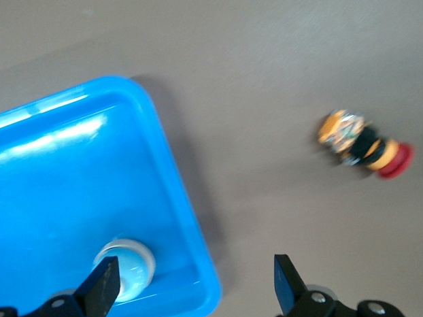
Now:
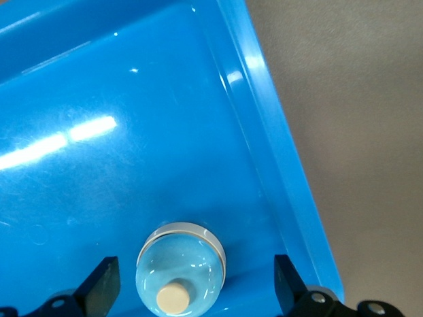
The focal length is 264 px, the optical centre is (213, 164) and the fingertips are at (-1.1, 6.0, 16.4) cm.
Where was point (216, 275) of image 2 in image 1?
[145, 274]
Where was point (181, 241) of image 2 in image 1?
[123, 252]
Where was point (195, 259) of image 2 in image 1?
[131, 264]
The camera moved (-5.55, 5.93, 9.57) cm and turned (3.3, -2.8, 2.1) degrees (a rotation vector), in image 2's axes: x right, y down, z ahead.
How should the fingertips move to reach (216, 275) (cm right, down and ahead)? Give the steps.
Match in image 1: (145, 274)
Lens distortion: small
Corrected for the turn = (145, 274) rotated by (-3.3, 2.8, -2.1) degrees = (161, 293)
Shift in x = 161 - 216 = -55 px
Pixels from centre = 161 - 213 = -52 px
Depth = (focal length × move right - pixels from centre × move ahead) / shift = (264 × (-5.55) - (-52) × 9.57) / (-55) = (-1465.2 - (-497.64)) / (-55) = -967.56 / (-55) = 17.6 cm
Right of the camera = (x - centre x) × depth / focal length = (216 - 213) × 17.6 / 264 = 0.2 cm
Down from the camera = (y - centre y) × depth / focal length = (275 - 164) × 17.6 / 264 = 7.4 cm
Offset = (right, down, depth) - fingertips = (0.2, 7.4, 17.6) - (-1.1, 6.0, 16.4) = (1.3, 1.4, 1.2) cm
Between the fingers? maybe
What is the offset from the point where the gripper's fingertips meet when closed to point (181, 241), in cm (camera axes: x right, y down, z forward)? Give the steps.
Match in image 1: (123, 252)
Lens distortion: small
Corrected for the turn = (123, 252) rotated by (-3.3, 2.8, -2.1) degrees = (139, 271)
Shift in x = 139 - 181 = -42 px
Pixels from centre = 139 - 213 = -74 px
Depth = (focal length × move right - pixels from centre × move ahead) / shift = (264 × (-5.55) - (-74) × 9.57) / (-42) = (-1465.2 - (-708.18)) / (-42) = -757.02 / (-42) = 18.0 cm
Right of the camera = (x - centre x) × depth / focal length = (181 - 213) × 18.0 / 264 = -2.2 cm
Down from the camera = (y - centre y) × depth / focal length = (241 - 164) × 18.0 / 264 = 5.2 cm
Offset = (right, down, depth) - fingertips = (-2.2, 5.2, 18.0) - (-1.1, 6.0, 16.4) = (-1.1, -0.8, 1.6) cm
Between the fingers? no
